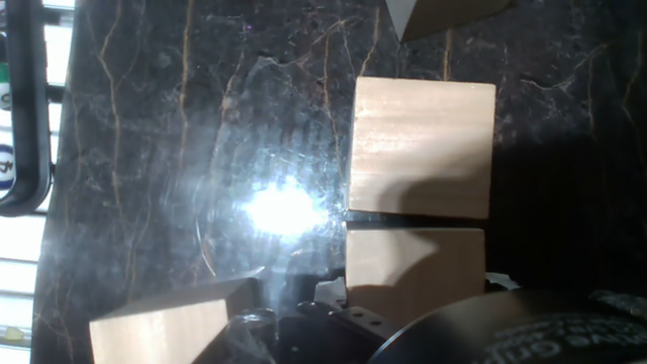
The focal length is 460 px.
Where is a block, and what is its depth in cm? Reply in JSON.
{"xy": [423, 122], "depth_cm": 19.9}
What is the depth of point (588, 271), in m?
0.249
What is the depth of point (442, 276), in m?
0.192
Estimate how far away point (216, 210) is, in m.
0.254
